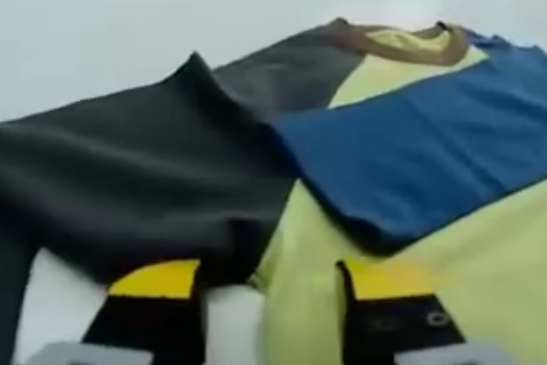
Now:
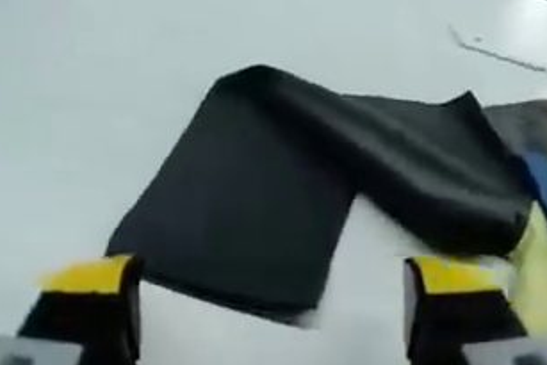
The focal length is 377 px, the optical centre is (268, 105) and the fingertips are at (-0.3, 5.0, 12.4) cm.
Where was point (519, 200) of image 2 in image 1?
[266, 190]
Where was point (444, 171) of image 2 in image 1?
[145, 187]
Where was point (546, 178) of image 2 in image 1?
[311, 142]
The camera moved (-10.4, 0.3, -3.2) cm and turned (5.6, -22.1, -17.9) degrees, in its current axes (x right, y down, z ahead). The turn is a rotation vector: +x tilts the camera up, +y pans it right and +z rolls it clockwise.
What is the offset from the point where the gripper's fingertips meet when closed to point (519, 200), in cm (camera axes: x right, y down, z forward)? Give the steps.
Same point in image 1: (266, 190)
Lens distortion: too large to triangulate
Depth by eye ≈ 18.2 cm
Right of the camera ≈ 14.9 cm
Down from the camera ≈ 5.6 cm
From the fingertips = (right, down, depth) - fingertips = (14.9, 5.6, 18.2) - (-0.3, 5.0, 12.4) = (15.2, 0.6, 5.8) cm
Between the fingers? no
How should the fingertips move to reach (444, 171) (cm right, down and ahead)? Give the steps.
Same point in image 1: (145, 187)
Lens distortion: too large to triangulate
Depth by eye ≈ 19.2 cm
Right of the camera ≈ 9.9 cm
Down from the camera ≈ 3.7 cm
From the fingertips = (right, down, depth) - fingertips = (9.9, 3.7, 19.2) - (-0.3, 5.0, 12.4) = (10.2, -1.3, 6.8) cm
Between the fingers? no
